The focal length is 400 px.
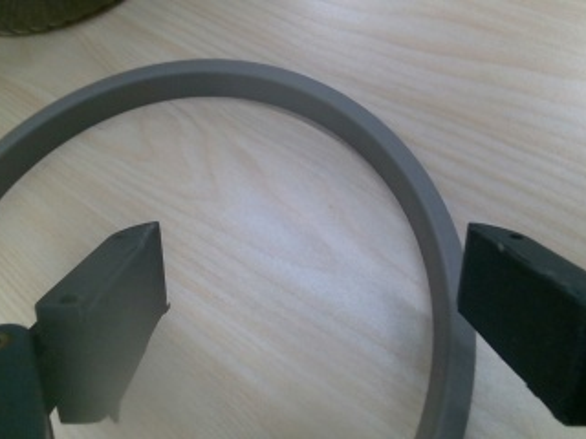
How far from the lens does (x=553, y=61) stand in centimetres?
17.6

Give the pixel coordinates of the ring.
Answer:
[255,77]

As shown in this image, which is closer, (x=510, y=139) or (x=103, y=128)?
(x=510, y=139)

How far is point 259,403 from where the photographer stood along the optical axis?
130 millimetres

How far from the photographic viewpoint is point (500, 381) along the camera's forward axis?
0.416ft

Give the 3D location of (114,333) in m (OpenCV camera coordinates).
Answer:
(-0.033, 0.021, 0.072)

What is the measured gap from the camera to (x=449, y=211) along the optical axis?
0.498 ft

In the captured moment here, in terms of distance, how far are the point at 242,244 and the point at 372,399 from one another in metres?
0.071

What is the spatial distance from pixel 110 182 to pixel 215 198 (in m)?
0.050

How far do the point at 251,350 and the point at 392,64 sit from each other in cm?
13.9

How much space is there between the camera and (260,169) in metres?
0.167

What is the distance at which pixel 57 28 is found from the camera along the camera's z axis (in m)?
0.220

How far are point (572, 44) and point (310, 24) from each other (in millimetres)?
118

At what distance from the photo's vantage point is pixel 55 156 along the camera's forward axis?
181mm

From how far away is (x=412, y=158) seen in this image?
14.7cm

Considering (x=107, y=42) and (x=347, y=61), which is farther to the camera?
(x=107, y=42)

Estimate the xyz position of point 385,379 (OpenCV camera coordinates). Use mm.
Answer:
(30, 52, 130)

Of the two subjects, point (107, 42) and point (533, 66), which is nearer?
point (533, 66)
